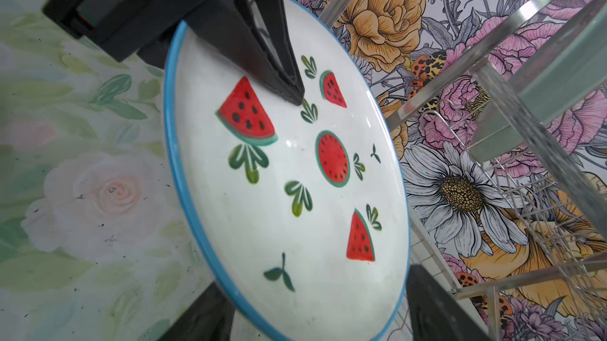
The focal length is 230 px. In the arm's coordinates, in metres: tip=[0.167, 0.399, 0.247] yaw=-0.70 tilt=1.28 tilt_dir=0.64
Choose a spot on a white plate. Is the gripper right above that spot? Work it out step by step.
White plate: pixel (333, 295)
Where the gripper would land: (300, 287)
Gap right in the image ≈ 0.025 m
Gap up in the image ≈ 0.001 m
Image right, in the arm's axes = (cos(yaw), sin(yaw)) = (cos(-0.70), sin(-0.70)) = (0.765, -0.644)
Image up, in the arm's axes = (-sin(yaw), cos(yaw)) = (0.644, 0.765)
Move = gap right · image right + gap up · image up = 0.025 · (0.765, -0.644) + 0.001 · (0.644, 0.765) = (0.020, -0.015) m
Target = tip + move = (0.167, 0.399) + (0.020, -0.015) = (0.187, 0.384) m
Distance to move = √(0.020² + (-0.015)²) = 0.025 m
Lined up (within 0.02 m)? 0.025 ≥ 0.02, so no
